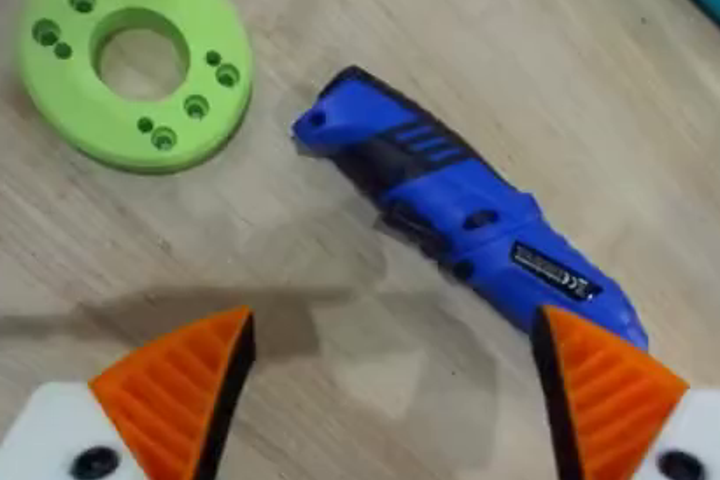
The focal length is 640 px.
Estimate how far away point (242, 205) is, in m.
0.290
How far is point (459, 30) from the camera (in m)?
0.326
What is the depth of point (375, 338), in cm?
31.1
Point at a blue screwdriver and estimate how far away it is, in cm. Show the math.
Location: (454, 211)
Edge pixels: (442, 268), (511, 184)
Span in the image = √((511 − 442)² + (268 − 184)²) = 109 px
Real span ≈ 5.0 cm
Depth = focal length × real span ÷ span in the image = 640 × 5.0 ÷ 109 = 29.4 cm
